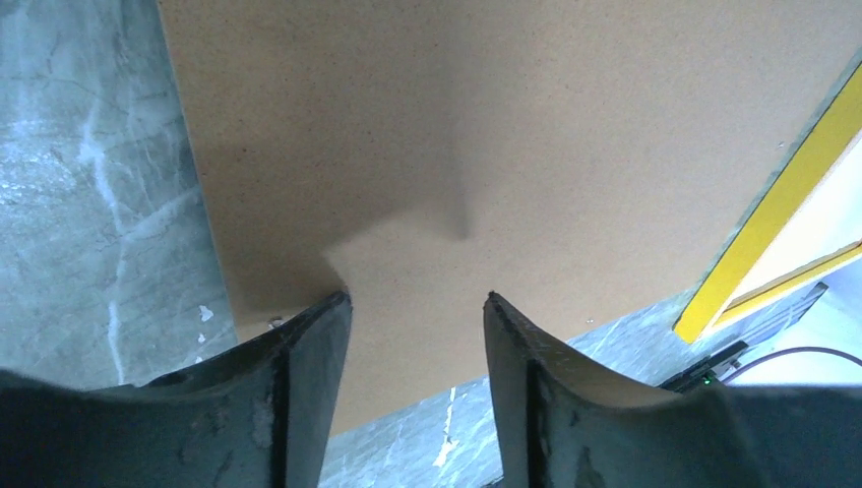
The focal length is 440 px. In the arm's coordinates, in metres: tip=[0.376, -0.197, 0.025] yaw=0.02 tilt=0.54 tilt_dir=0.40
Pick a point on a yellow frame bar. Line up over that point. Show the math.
Yellow frame bar: at (839, 124)
Where the gripper would land: (391, 269)
Error right in the picture ≈ 0.275 m
Error up in the picture ≈ 0.005 m
Picture right, in the arm's axes = (cos(yaw), sin(yaw)) = (cos(0.02), sin(0.02)) = (1.000, 0.020)
Picture up, in the arm's axes = (-sin(yaw), cos(yaw)) = (-0.020, 1.000)
Move = error right × picture right + error up × picture up = 0.275 × (1.000, 0.020) + 0.005 × (-0.020, 1.000) = (0.275, 0.011) m
New position = tip + move = (0.376, -0.197) + (0.275, 0.011) = (0.651, -0.186) m
Distance to move = √(0.275² + 0.011²) = 0.275 m
Lined up before the move (within 0.02 m)? 0.275 ≥ 0.02, so no
